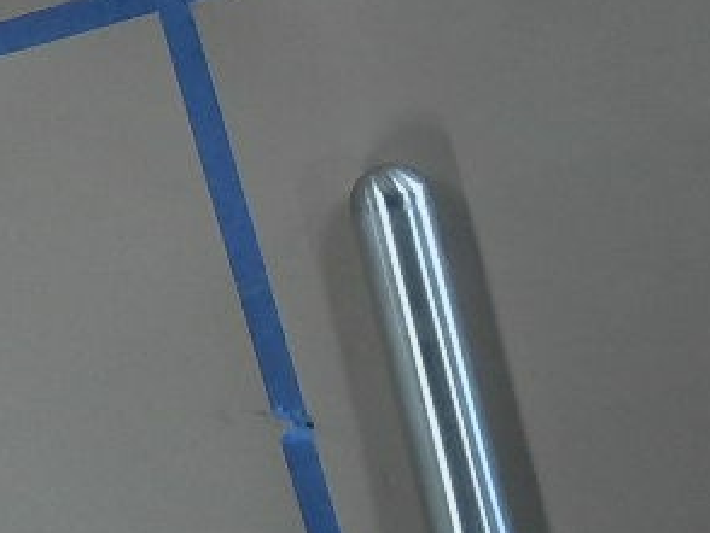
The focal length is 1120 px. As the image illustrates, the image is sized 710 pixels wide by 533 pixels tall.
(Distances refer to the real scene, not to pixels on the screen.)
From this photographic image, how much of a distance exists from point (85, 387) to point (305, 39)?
0.408 ft

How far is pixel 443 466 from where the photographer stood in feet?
1.101

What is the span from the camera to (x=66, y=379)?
338mm

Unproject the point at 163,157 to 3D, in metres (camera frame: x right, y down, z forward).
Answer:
(-0.058, -0.033, 0.332)

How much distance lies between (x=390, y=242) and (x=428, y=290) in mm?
18

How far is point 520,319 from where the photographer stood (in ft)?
1.134

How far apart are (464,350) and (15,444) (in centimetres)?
13.8

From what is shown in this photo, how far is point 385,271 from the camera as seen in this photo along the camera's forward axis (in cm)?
33.1

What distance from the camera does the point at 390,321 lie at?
33.3 centimetres

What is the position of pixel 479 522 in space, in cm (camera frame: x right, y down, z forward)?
(3.6, 7.4, 33.7)

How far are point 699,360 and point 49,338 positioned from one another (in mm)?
196

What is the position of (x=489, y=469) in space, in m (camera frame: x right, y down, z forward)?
(0.039, 0.059, 0.338)

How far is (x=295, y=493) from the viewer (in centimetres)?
34.7

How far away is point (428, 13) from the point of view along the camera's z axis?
13.12 inches

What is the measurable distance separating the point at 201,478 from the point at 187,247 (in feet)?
0.232

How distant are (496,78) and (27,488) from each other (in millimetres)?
188

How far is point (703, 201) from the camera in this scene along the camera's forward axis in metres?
0.346

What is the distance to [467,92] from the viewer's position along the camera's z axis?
0.337 meters
